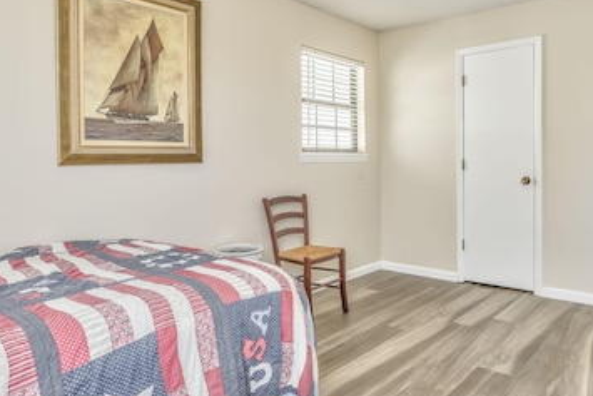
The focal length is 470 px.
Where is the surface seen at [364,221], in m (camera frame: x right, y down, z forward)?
(0.68, 0.22, 4.47)

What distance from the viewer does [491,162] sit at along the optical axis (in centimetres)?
386

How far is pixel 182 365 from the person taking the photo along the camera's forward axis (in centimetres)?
145

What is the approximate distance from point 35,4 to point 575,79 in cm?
352

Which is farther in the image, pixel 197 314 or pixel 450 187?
pixel 450 187

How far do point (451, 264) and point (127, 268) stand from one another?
3.11 metres

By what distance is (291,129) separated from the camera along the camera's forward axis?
12.3ft

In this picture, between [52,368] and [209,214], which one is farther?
[209,214]

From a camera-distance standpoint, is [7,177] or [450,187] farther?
[450,187]

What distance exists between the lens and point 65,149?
2.53 m

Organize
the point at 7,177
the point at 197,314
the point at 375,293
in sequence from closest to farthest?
the point at 197,314 < the point at 7,177 < the point at 375,293

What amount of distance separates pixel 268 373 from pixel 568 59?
3.26m

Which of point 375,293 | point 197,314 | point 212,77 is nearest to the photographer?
point 197,314

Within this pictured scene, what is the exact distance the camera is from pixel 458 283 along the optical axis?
4.09 metres

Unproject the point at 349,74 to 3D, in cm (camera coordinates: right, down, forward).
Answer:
(53, -117, 440)

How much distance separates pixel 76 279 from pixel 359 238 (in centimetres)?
301

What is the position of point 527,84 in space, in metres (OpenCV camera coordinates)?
(1.88, -0.92, 3.61)

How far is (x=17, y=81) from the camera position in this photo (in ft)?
7.83

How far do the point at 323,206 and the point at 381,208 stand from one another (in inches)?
34.6

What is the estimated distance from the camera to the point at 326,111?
415 cm

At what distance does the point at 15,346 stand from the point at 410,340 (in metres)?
2.23

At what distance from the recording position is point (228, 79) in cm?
328

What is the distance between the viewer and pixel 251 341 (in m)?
1.62
